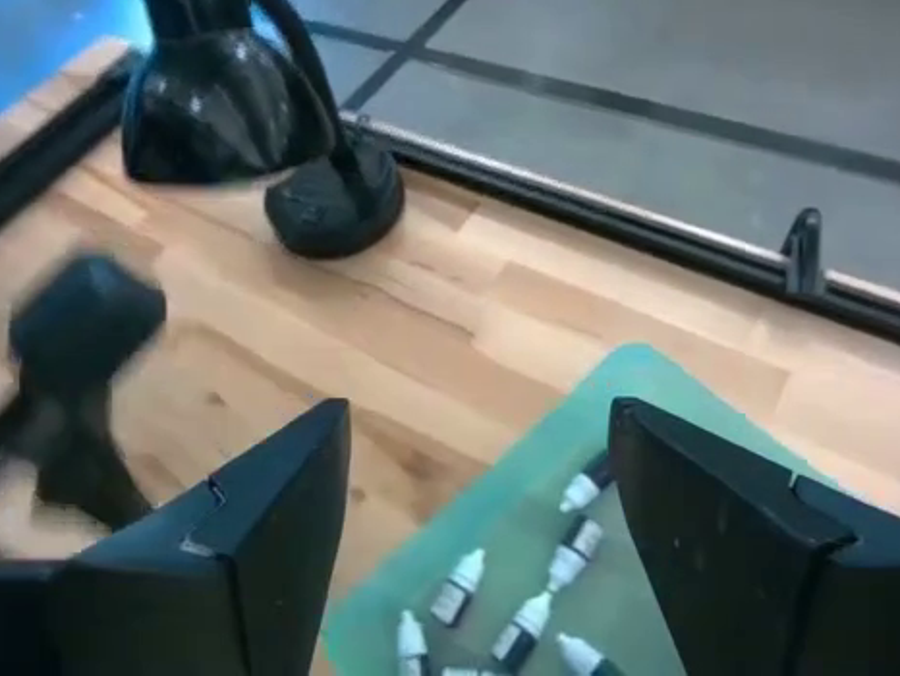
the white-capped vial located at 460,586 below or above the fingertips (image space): below
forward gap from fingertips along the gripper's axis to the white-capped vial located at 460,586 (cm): 20.6
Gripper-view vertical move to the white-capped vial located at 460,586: down
